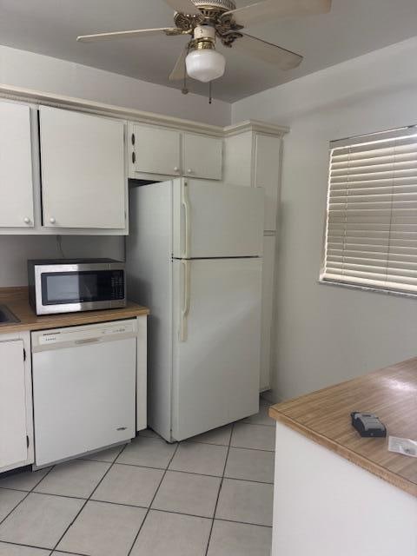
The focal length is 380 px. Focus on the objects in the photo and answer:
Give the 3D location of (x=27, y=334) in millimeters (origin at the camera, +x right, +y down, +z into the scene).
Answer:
(-965, 303, 2029)

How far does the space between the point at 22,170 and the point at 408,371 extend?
7.20 ft

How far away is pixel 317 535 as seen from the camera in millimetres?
1100

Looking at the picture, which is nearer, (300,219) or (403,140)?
(403,140)

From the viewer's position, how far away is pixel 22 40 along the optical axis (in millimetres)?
2295

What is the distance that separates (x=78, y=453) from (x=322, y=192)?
7.59 feet

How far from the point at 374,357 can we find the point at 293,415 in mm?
1489

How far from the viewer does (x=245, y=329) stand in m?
2.65

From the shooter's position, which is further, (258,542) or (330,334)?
(330,334)

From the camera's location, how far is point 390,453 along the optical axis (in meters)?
0.98

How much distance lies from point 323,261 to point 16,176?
6.64 feet

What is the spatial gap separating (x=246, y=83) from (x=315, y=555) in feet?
9.60

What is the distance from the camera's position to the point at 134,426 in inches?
96.9

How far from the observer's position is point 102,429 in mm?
2324

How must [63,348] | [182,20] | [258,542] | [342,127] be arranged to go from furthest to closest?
[342,127] > [63,348] > [258,542] > [182,20]

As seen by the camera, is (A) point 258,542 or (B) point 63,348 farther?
(B) point 63,348

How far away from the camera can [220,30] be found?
1.38 metres

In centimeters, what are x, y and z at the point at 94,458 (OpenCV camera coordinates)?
(-71, 112, 236)

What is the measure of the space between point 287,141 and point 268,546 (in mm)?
2577

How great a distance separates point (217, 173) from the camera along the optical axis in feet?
9.81

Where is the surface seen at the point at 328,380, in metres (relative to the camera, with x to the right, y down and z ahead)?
(0.86, 0.74, 2.72)

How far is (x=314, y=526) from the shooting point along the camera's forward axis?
1.11 meters

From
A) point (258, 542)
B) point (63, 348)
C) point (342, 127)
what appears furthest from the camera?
point (342, 127)
